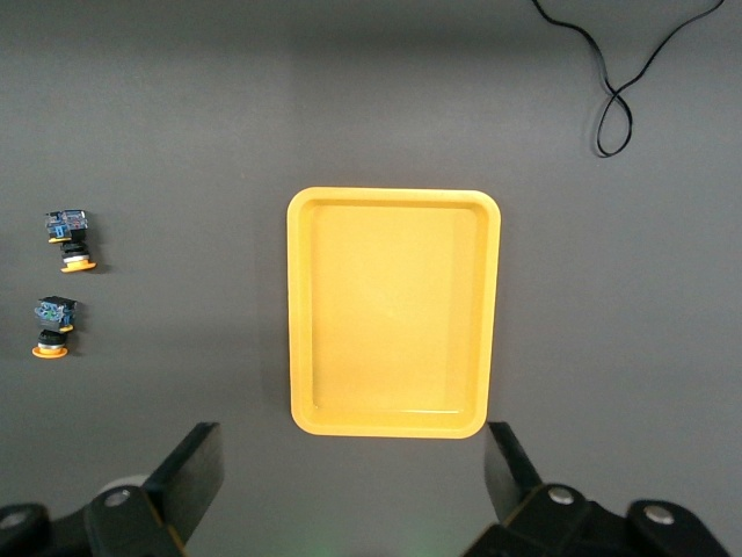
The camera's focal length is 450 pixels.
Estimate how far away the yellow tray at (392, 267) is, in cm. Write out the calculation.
Actual size ≈ 33.2 cm
Opposite edges: (388, 435), (394, 189)
Apparent size = √((394 - 388)² + (435 - 189)²) = 246 px
Depth = focal length × actual size / apparent size = 450 × 33.2 / 246 = 60.7 cm
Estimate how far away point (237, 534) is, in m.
0.687
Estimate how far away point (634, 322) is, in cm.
60.4
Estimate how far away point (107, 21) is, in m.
0.550
